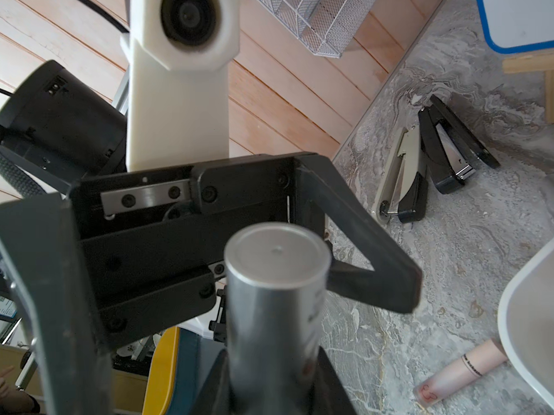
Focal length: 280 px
extra camera distance the surface at (459, 165) compared to the surface at (305, 405): 10.7 inches.
extra camera distance the surface at (392, 402) compared to the surface at (129, 340): 8.2 inches.
extra camera distance the surface at (298, 71) compared to the surface at (362, 176): 3.4 inches.
camera depth of the surface at (382, 94): 23.1 inches.
point-to-point distance the surface at (459, 165)–the surface at (392, 402): 10.7 inches.
